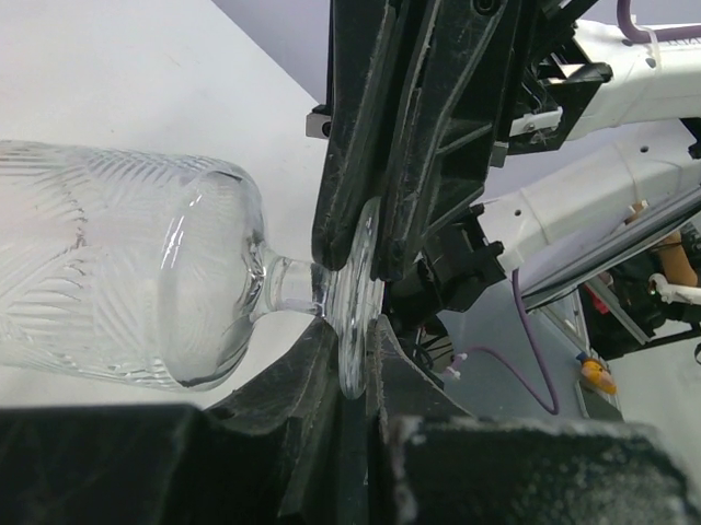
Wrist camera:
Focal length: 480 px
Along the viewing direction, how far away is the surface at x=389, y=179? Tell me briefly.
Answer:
The surface at x=389, y=179 appears at a camera distance of 0.127 meters.
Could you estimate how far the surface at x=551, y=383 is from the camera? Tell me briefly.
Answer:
The range from the camera to the surface at x=551, y=383 is 0.715 meters.
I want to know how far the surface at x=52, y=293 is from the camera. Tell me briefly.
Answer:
Looking through the camera, the surface at x=52, y=293 is about 0.123 meters away.
